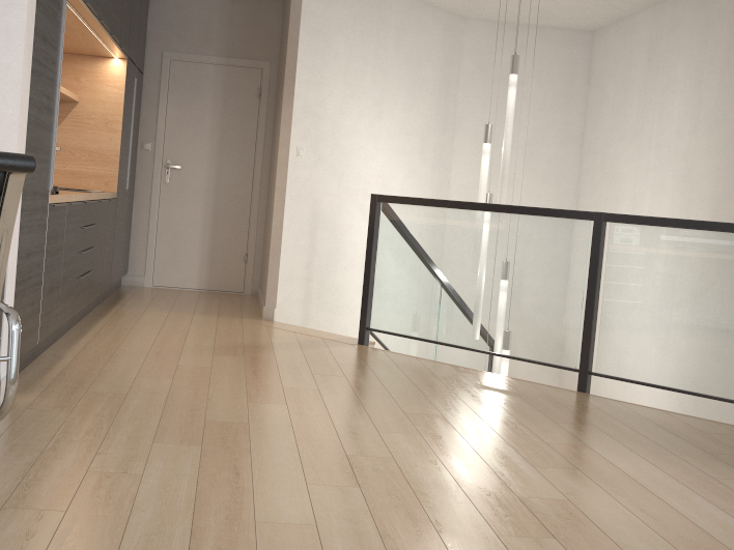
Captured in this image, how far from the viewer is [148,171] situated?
814 cm

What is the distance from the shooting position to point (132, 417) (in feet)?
12.1

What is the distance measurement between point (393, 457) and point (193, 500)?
949 mm

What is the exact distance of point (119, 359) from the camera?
4.83m

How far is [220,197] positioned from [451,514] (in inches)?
226

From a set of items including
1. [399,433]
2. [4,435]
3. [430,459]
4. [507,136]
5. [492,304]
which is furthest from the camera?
[507,136]

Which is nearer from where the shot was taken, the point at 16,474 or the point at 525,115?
the point at 16,474

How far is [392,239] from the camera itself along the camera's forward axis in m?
5.99

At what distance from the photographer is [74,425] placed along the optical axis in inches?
138

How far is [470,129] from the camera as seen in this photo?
854cm

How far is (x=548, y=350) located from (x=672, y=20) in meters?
3.20

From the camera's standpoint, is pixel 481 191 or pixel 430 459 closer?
pixel 430 459

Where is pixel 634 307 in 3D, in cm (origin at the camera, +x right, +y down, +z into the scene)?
(143, 17, 505)

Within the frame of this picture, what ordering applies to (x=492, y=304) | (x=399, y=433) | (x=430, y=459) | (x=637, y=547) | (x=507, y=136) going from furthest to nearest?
(x=507, y=136), (x=492, y=304), (x=399, y=433), (x=430, y=459), (x=637, y=547)

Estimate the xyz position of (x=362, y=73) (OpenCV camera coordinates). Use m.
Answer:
(-0.04, -1.62, 7.31)

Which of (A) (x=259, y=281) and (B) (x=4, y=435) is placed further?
(A) (x=259, y=281)

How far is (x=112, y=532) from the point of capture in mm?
2491

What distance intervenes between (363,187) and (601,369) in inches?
116

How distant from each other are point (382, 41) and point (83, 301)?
10.9 feet

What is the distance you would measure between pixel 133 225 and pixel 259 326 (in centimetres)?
231

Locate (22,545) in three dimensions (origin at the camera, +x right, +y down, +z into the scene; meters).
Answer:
(-0.88, 0.69, 2.34)

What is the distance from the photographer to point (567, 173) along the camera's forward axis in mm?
8703

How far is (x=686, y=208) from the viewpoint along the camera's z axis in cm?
668
